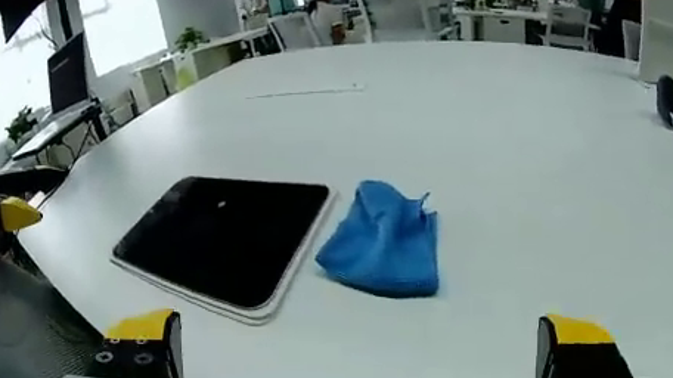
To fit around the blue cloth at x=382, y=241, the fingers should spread 80 millimetres.
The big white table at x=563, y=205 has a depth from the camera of 247 millimetres.
